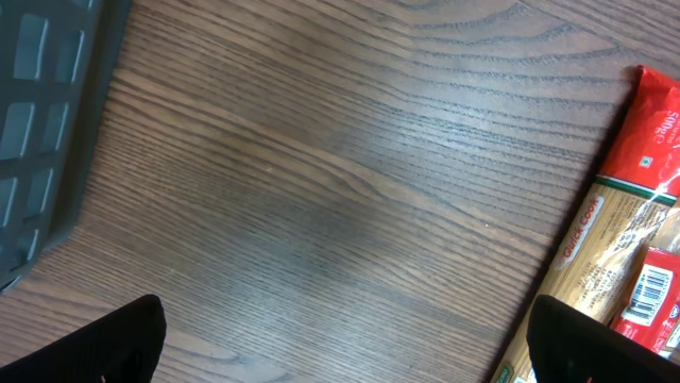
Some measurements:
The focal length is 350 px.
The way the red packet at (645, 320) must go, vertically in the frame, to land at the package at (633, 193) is up.
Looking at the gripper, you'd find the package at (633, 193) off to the right in this shot.
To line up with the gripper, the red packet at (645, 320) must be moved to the left in this image.
